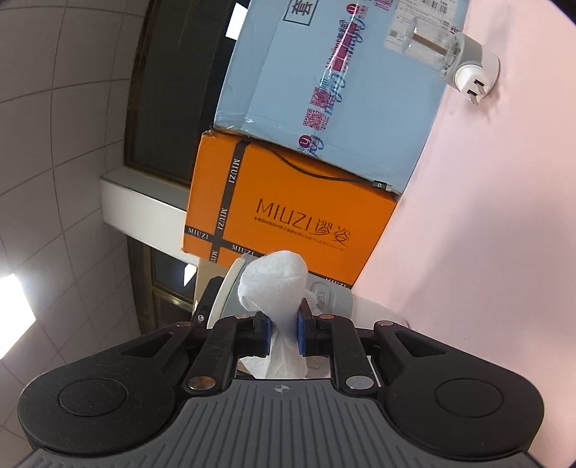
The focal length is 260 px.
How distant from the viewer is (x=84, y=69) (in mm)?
1326

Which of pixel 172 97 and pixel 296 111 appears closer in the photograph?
pixel 296 111

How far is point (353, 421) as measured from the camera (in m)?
0.044

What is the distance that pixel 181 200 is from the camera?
221.3 centimetres

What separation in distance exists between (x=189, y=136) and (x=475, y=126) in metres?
3.357

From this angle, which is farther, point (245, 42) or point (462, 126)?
point (245, 42)

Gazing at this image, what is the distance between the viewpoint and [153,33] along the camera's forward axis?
176.6 cm

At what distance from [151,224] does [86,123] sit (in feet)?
3.634

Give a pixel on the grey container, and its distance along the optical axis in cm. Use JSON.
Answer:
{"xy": [329, 299], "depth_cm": 19.3}

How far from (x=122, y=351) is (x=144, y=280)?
374.5 cm

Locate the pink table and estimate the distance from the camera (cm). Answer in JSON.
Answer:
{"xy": [486, 216], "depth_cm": 15.0}

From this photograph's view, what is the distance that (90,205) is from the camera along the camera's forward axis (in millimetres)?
2116

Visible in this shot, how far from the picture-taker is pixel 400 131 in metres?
0.309

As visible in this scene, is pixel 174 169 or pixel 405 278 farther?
pixel 174 169

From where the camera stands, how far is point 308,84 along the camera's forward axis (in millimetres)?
311

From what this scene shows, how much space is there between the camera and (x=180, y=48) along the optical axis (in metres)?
2.277

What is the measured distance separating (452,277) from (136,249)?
137.10 inches

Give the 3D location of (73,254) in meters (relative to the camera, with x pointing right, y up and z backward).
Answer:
(-1.988, -0.128, -2.038)

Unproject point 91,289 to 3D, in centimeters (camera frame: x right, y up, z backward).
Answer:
(-212.6, -55.1, -248.3)
